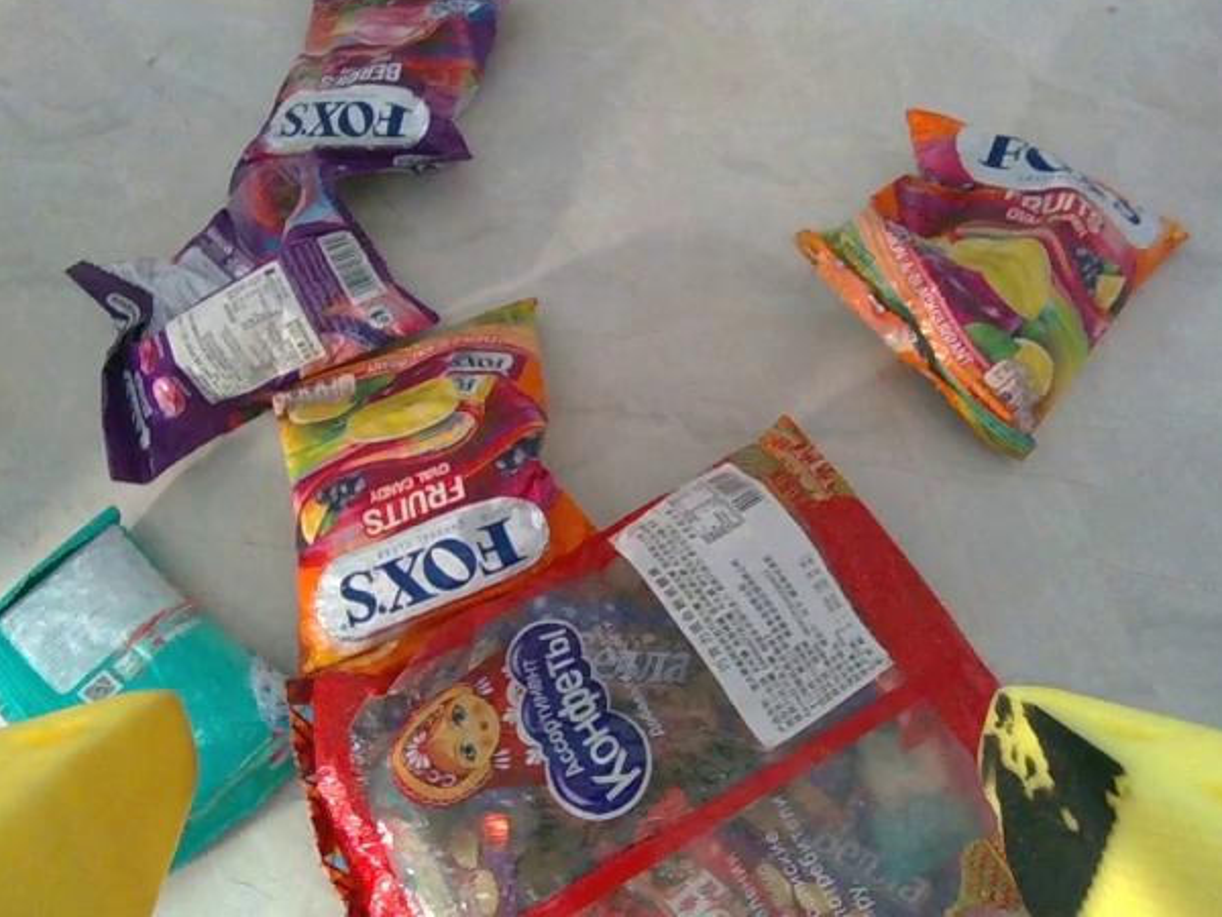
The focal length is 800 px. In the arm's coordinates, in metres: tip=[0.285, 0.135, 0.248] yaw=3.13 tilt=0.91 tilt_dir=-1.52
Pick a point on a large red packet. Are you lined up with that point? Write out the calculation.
Large red packet: pixel (719, 714)
Spot straight below the gripper: (627, 785)
Offset right in the image ~ 0.031 m
Offset up in the image ~ 0.021 m
Image right, in the arm's axes = (cos(yaw), sin(yaw)) = (cos(3.13), sin(3.13)) = (-1.000, 0.012)
Image up, in the arm's axes = (-sin(yaw), cos(yaw)) = (-0.012, -1.000)
Move = offset right * image right + offset up * image up = 0.031 * (-1.000, 0.012) + 0.021 * (-0.012, -1.000) = (-0.031, -0.021) m
Target = tip + move = (0.285, 0.135) + (-0.031, -0.021) = (0.254, 0.114) m
Distance to move = sqrt((-0.031)**2 + (-0.021)**2) = 0.037 m
Lined up (within 0.02 m)? 0.037 >= 0.02, so no
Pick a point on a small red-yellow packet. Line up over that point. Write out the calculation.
Small red-yellow packet: pixel (430, 508)
Spot straight below the gripper: (627, 785)
Offset right in the image ~ -0.075 m
Offset up in the image ~ 0.102 m
Image right, in the arm's axes = (cos(yaw), sin(yaw)) = (cos(3.13), sin(3.13)) = (-1.000, 0.012)
Image up, in the arm's axes = (-sin(yaw), cos(yaw)) = (-0.012, -1.000)
Move = offset right * image right + offset up * image up = -0.075 * (-1.000, 0.012) + 0.102 * (-0.012, -1.000) = (0.074, -0.103) m
Target = tip + move = (0.285, 0.135) + (0.074, -0.103) = (0.359, 0.032) m
Distance to move = sqrt(0.074**2 + (-0.103)**2) = 0.127 m
Lined up before moving (within 0.02 m)? 0.127 >= 0.02, so no
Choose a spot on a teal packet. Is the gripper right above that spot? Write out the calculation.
Teal packet: pixel (96, 626)
Spot straight below the gripper: (627, 785)
Offset right in the image ~ -0.214 m
Offset up in the image ~ 0.061 m
Image right, in the arm's axes = (cos(yaw), sin(yaw)) = (cos(3.13), sin(3.13)) = (-1.000, 0.012)
Image up, in the arm's axes = (-sin(yaw), cos(yaw)) = (-0.012, -1.000)
Move = offset right * image right + offset up * image up = -0.214 * (-1.000, 0.012) + 0.061 * (-0.012, -1.000) = (0.213, -0.064) m
Target = tip + move = (0.285, 0.135) + (0.213, -0.064) = (0.498, 0.071) m
Distance to move = sqrt(0.213**2 + (-0.064)**2) = 0.222 m
Lined up (within 0.02 m)? 0.222 >= 0.02, so no
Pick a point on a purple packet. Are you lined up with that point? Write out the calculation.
Purple packet: pixel (249, 310)
Spot straight below the gripper: (627, 785)
Offset right in the image ~ -0.163 m
Offset up in the image ~ 0.196 m
Image right, in the arm's axes = (cos(yaw), sin(yaw)) = (cos(3.13), sin(3.13)) = (-1.000, 0.012)
Image up, in the arm's axes = (-sin(yaw), cos(yaw)) = (-0.012, -1.000)
Move = offset right * image right + offset up * image up = -0.163 * (-1.000, 0.012) + 0.196 * (-0.012, -1.000) = (0.161, -0.198) m
Target = tip + move = (0.285, 0.135) + (0.161, -0.198) = (0.446, -0.063) m
Distance to move = sqrt(0.161**2 + (-0.198)**2) = 0.255 m
Lined up (within 0.02 m)? 0.255 >= 0.02, so no
